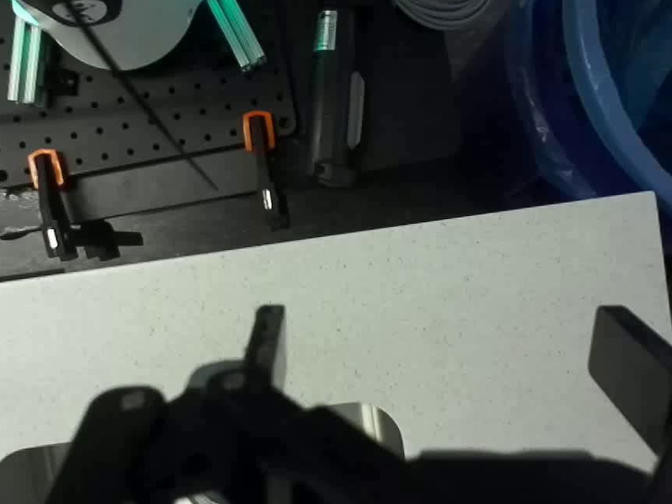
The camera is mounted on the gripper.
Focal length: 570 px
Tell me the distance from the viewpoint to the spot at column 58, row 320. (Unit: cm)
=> Looks like 50.7 centimeters.
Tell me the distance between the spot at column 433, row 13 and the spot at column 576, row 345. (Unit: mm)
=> About 346 millimeters, straight-line.
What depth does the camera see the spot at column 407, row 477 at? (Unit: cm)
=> The camera is 8.2 centimeters from the spot at column 407, row 477.
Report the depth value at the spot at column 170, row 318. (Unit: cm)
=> Looks like 50.8 centimeters.
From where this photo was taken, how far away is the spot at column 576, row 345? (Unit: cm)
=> Close to 51.9 centimeters.
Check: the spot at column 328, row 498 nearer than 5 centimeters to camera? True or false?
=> false
